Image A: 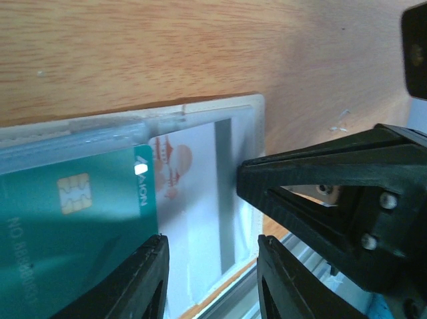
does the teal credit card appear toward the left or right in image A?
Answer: Left
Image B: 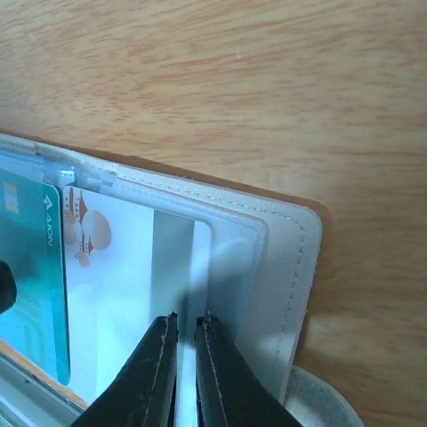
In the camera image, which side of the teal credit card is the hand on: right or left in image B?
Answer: Right
